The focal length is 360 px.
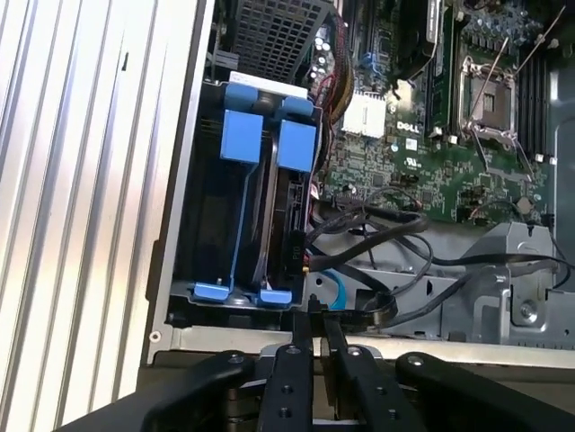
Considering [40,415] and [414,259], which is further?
[414,259]

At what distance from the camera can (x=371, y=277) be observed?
25.0cm

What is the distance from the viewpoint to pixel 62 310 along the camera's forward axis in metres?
0.286

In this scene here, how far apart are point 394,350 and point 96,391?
248 millimetres

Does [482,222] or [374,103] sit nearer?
[374,103]

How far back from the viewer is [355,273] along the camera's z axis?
246 mm

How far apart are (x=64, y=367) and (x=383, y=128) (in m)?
0.356

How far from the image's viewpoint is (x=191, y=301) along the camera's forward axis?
6.77 inches

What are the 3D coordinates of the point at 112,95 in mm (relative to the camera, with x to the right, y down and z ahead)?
(-158, -113, 320)

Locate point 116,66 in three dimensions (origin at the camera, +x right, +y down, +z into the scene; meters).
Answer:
(-0.157, -0.142, 0.324)

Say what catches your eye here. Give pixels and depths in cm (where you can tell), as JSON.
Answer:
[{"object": "black wires", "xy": [363, 220]}, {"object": "disk", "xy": [296, 148], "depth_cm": 19.3}]

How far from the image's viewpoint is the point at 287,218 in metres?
0.193

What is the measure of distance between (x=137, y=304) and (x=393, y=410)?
0.273m

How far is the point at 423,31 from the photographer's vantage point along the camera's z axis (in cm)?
31.5

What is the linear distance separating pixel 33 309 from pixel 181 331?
200 millimetres

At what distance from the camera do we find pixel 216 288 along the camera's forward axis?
6.68 inches

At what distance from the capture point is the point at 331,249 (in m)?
0.351

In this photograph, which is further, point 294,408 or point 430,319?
point 430,319
